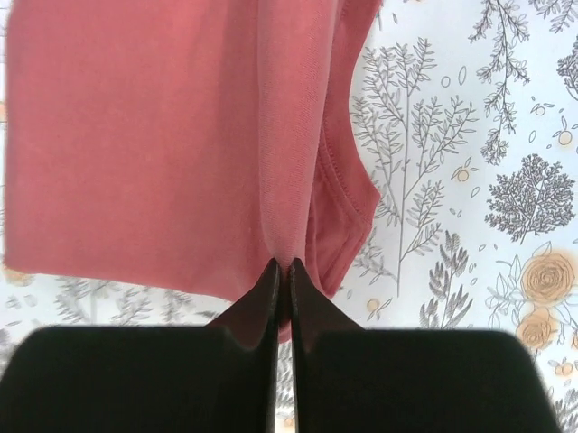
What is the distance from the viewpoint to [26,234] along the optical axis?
0.208 metres

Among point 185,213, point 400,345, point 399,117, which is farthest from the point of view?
point 399,117

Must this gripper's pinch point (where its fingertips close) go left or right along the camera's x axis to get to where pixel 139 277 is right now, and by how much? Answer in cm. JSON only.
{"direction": "left", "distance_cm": 8.9}

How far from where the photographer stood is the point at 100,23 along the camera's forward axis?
187 millimetres

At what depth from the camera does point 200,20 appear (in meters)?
0.189

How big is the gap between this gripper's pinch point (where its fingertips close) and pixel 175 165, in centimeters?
9.7

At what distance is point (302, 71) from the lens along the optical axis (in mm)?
140

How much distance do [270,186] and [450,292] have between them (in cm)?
17.4

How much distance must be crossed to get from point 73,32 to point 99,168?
72 mm

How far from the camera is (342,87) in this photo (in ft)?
0.694

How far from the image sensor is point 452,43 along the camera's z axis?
222 mm

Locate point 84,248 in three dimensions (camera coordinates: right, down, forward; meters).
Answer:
(-0.122, 0.017, 0.209)

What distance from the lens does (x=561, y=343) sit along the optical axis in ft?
0.853

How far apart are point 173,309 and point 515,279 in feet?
0.796

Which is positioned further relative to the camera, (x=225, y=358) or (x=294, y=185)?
(x=294, y=185)

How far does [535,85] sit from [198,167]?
0.724ft

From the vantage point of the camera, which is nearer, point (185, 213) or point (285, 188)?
point (285, 188)

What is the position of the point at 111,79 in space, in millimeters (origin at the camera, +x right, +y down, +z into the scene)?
(-97, -77, 193)

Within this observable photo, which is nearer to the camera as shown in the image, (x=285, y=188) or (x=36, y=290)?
(x=285, y=188)

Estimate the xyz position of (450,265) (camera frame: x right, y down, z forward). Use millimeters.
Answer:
(113, 32, 247)

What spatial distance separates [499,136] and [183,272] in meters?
0.221

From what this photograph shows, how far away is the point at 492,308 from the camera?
0.254 metres

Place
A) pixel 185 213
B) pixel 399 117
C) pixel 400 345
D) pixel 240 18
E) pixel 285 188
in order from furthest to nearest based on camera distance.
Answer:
1. pixel 399 117
2. pixel 185 213
3. pixel 240 18
4. pixel 285 188
5. pixel 400 345

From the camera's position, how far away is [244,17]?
7.15 inches

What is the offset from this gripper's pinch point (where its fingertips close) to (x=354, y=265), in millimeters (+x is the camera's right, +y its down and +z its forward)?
(46, 12, 96)

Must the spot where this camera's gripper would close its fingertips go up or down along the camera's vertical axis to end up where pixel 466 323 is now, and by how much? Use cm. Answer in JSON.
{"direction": "down", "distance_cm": 5.6}

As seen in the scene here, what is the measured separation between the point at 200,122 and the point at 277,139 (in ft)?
0.240
